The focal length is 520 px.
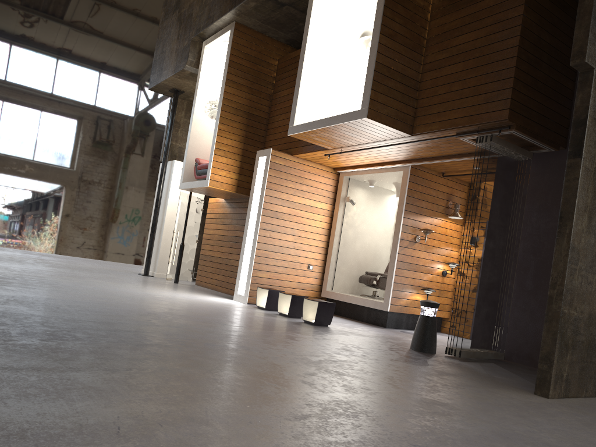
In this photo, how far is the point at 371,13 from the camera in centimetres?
938

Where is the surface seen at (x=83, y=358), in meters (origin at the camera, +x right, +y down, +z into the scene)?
(-1.51, 0.77, 3.62)

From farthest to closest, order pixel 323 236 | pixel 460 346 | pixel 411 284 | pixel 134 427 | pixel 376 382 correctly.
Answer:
pixel 323 236 → pixel 411 284 → pixel 460 346 → pixel 376 382 → pixel 134 427

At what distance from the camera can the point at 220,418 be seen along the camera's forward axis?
2761 millimetres

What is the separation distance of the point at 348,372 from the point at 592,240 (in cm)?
282

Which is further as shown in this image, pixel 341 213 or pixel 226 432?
pixel 341 213

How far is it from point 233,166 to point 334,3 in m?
3.78

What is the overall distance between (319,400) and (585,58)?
4.08 m

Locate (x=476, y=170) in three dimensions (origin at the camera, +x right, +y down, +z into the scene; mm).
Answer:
(2412, -1065, 6947)

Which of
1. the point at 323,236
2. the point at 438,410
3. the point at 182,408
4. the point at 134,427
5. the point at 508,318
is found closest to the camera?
the point at 134,427

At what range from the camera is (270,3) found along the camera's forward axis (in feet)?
32.2

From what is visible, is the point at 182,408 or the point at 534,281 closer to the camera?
the point at 182,408

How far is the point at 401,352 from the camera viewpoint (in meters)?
6.54

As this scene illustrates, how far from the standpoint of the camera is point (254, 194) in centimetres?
1039

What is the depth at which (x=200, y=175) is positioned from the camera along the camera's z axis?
37.8ft

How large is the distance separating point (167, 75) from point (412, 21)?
24.5 feet

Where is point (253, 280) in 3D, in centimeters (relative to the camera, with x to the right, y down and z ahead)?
(-87, 62, 1006)

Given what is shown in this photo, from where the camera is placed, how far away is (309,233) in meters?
10.7

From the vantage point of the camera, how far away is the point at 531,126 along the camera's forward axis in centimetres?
667

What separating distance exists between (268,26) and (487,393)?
8.86m

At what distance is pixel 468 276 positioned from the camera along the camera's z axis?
6.84 m

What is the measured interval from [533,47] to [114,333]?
6.07 meters

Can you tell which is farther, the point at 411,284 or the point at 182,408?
the point at 411,284
